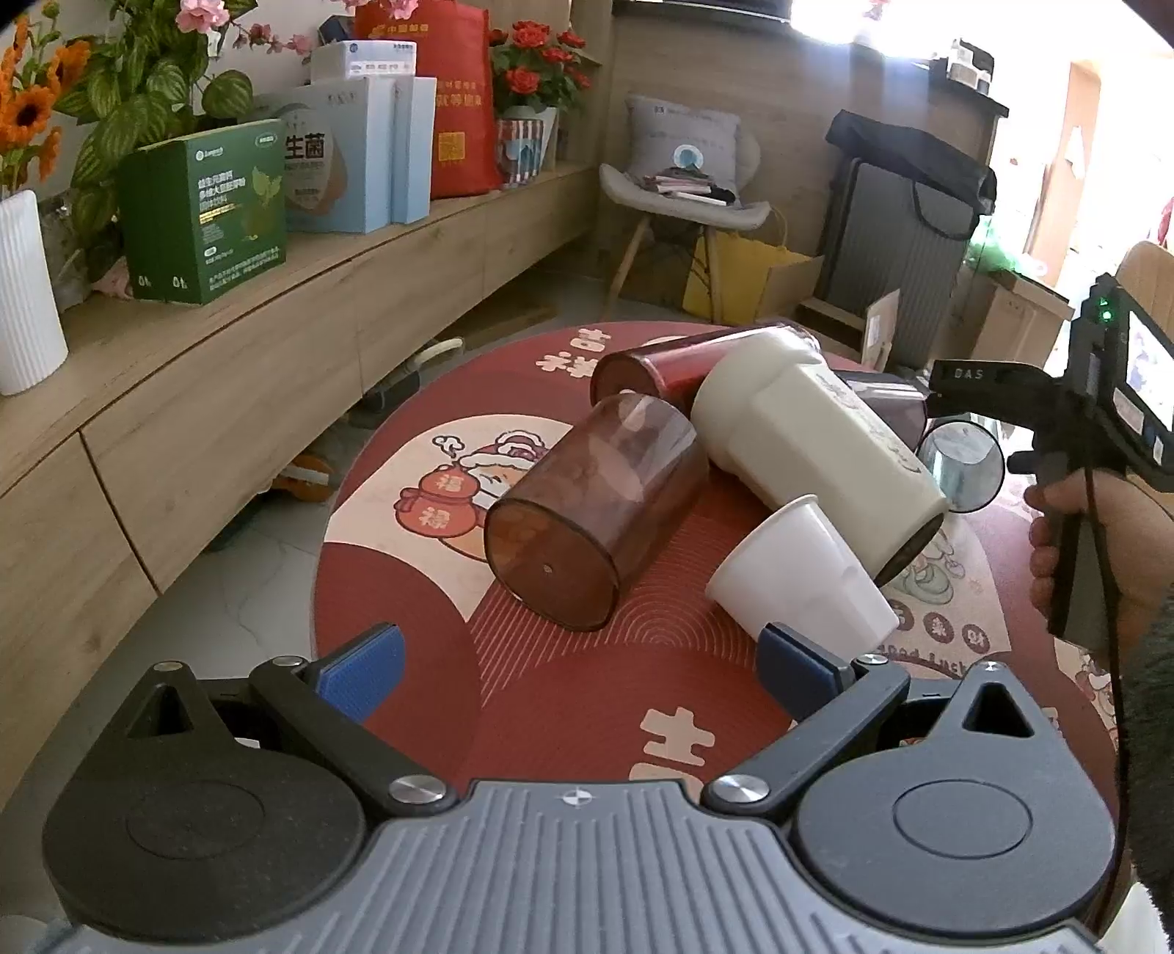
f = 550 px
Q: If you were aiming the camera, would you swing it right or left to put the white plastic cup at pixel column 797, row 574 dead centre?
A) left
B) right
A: B) right
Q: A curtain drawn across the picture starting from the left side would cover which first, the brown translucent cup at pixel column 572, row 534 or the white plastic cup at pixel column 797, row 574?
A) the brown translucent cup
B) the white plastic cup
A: A) the brown translucent cup
